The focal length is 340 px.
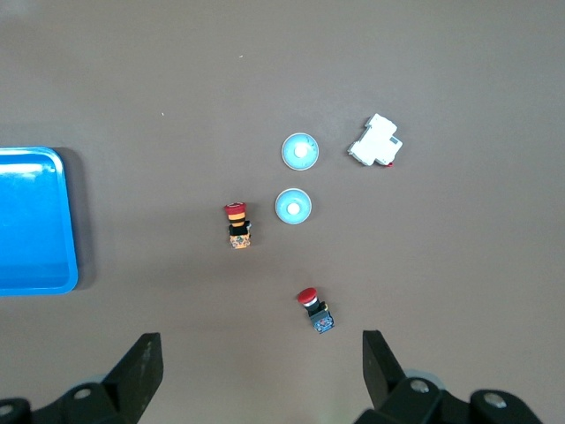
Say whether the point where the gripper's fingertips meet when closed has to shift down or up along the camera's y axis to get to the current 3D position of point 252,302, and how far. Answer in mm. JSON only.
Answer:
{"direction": "down", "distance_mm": 108}

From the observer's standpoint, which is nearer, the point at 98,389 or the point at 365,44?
the point at 98,389

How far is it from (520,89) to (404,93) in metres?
0.197

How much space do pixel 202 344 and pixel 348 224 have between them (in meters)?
0.361

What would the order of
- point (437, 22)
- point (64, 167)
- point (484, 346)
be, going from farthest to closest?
point (484, 346)
point (64, 167)
point (437, 22)

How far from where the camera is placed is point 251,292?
641 millimetres

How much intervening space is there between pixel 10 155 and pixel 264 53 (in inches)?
18.28

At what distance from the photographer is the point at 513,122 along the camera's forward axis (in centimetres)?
58.7

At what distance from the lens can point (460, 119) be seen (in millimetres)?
587

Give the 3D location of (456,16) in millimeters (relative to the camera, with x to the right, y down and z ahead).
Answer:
(286, -327, 561)

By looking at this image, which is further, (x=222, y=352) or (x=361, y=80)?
(x=222, y=352)

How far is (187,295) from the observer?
64.3cm

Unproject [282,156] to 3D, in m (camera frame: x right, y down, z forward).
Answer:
(-0.004, -0.100, 0.604)

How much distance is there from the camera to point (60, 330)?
657 mm

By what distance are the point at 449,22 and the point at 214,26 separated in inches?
15.50

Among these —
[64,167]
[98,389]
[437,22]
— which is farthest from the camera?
[64,167]

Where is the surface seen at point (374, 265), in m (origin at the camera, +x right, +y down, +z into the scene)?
(0.167, 0.096, 0.630)

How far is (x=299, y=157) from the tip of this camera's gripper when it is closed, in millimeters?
438

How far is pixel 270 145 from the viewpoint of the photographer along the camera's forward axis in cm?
60.0

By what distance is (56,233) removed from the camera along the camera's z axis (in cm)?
62.4

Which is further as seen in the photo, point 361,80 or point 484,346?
point 484,346

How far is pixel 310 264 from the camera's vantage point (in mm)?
632

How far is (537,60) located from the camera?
57.0 centimetres

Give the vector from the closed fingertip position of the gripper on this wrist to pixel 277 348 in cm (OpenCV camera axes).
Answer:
(-0.2, 20.1, 49.5)

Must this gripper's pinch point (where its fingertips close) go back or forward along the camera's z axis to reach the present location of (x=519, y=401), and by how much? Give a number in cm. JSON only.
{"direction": "back", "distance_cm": 6.7}

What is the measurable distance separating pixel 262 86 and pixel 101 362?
61.1cm

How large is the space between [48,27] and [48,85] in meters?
0.093
